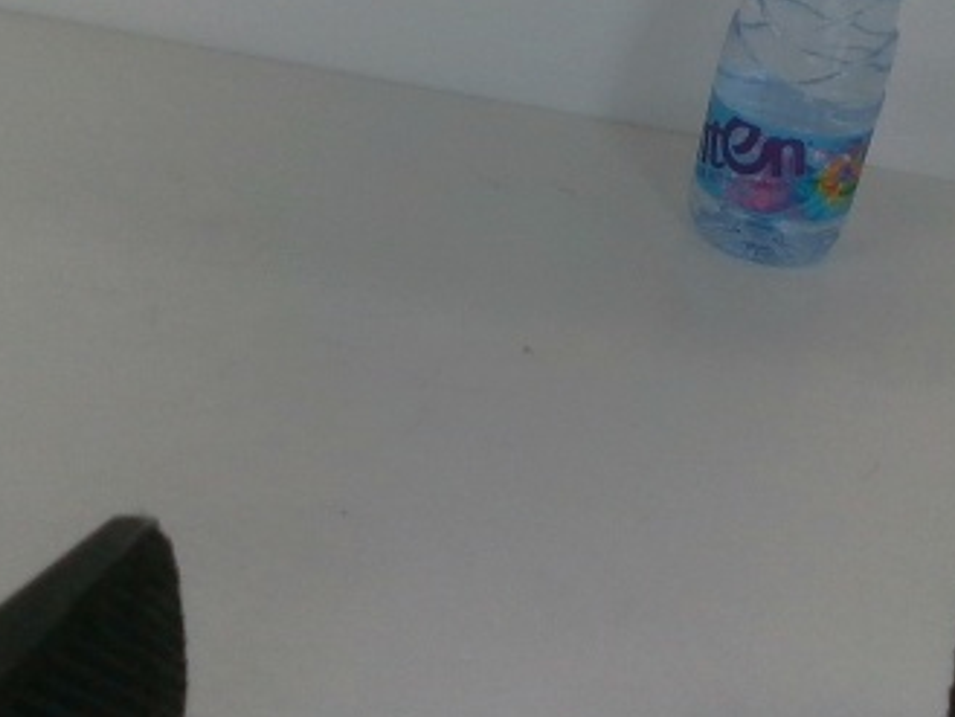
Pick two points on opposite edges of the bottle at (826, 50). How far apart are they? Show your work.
Physical span ≈ 6.2 cm
Endpoints: (731, 25), (889, 67)
Apparent span = √((889 − 731)² + (67 − 25)²) = 163 px
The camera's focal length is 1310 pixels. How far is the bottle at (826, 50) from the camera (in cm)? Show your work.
Depth = focal length × physical span ÷ apparent span = 1310 × 6.2 ÷ 163 = 49.8 cm
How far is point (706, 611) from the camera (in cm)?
35.8
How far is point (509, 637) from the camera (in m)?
0.339
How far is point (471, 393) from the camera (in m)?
0.433
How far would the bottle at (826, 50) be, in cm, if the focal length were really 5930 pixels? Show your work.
Depth = focal length × physical span ÷ apparent span = 5930 × 6.2 ÷ 163 = 225.6 cm
